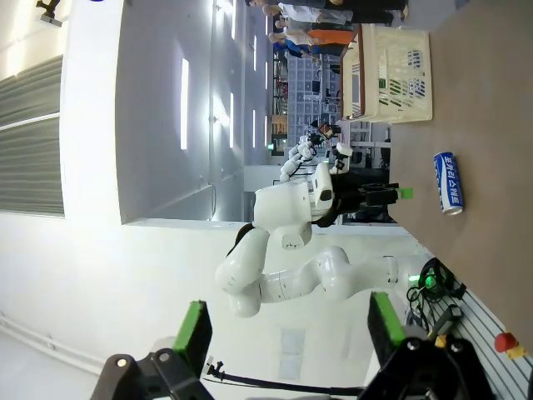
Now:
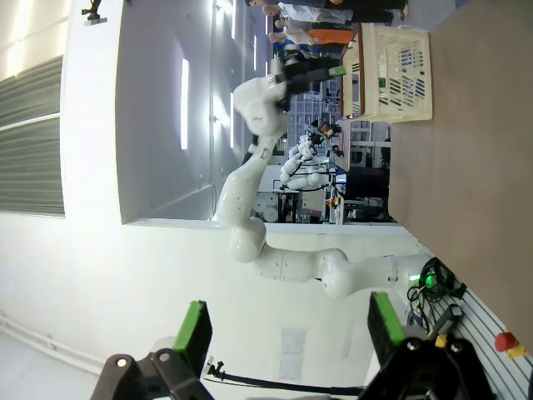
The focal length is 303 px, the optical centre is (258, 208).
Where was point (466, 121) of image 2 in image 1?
[466, 122]
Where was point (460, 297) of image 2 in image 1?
[460, 298]
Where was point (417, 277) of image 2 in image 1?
[417, 277]
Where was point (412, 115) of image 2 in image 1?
[412, 116]
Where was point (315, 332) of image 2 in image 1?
[314, 333]
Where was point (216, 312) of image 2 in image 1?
[216, 313]
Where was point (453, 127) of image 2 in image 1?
[453, 128]
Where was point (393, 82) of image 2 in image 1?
[393, 83]
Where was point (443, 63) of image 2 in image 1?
[443, 64]
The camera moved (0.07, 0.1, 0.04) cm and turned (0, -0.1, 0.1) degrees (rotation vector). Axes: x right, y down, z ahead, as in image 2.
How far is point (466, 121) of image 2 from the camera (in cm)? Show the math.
Match in image 1: (466, 122)
Lens distortion: too large to triangulate
Depth by eye ≈ 50.4 cm
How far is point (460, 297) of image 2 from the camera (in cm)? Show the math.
Match in image 1: (460, 298)
Lens distortion: too large to triangulate
Depth by eye ≈ 66.2 cm
